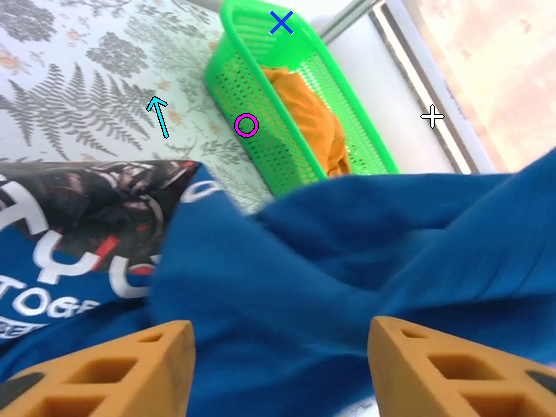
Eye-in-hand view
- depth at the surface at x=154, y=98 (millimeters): 384
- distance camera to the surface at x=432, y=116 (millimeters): 752
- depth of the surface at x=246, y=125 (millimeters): 435
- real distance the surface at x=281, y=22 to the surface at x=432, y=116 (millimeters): 416
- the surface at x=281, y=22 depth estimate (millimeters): 523
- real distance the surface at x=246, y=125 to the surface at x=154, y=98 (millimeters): 114
